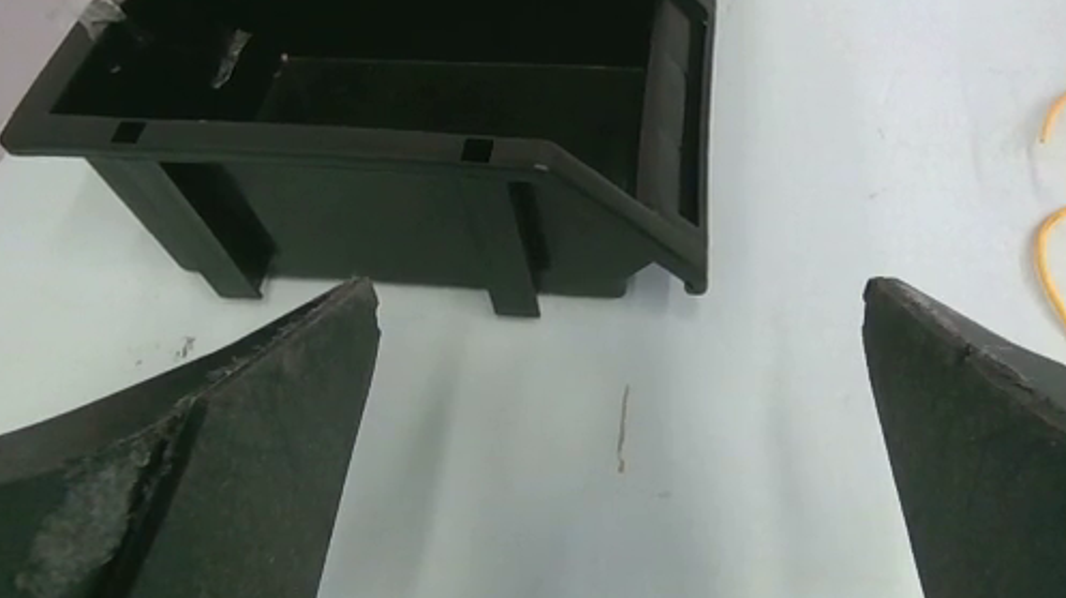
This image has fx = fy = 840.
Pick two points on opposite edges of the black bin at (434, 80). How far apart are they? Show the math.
Real span: about 19.3 cm
Edge pixels: (28, 93), (708, 93)
Span in pixels = 708 - 28 = 680 px
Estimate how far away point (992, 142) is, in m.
0.298
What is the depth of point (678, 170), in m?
0.245
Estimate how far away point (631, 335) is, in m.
0.259
